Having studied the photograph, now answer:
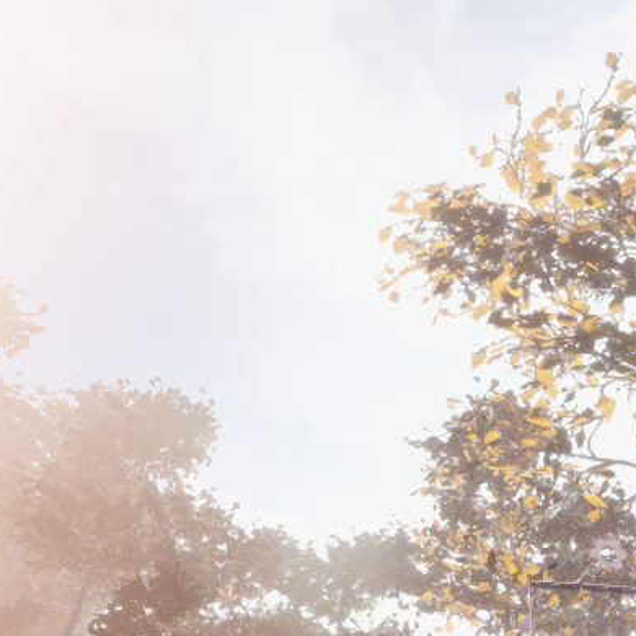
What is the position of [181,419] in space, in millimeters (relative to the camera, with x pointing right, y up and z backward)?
(-12648, -9823, -48938)

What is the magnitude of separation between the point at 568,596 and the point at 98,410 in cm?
6032

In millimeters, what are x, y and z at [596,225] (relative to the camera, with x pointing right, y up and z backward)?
(10741, 3440, -19977)

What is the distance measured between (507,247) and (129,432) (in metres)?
37.9

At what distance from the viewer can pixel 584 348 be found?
70.5 ft

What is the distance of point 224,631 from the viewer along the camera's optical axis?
4597cm

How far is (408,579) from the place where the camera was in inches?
1599

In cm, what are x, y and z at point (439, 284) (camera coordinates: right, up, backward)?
(557, 139, -2364)

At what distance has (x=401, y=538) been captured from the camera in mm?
42125

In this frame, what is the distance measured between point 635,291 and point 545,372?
5.87 m

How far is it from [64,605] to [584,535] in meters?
56.6

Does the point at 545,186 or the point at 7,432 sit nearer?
the point at 545,186

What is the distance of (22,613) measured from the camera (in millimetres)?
43715

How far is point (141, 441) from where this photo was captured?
149 ft

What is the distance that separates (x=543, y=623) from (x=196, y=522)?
32.8m

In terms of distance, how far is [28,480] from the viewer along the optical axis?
128 ft

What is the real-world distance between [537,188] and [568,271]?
4837 millimetres

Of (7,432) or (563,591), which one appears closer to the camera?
(563,591)

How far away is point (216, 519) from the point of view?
48.1 metres

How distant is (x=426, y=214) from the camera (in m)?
22.3
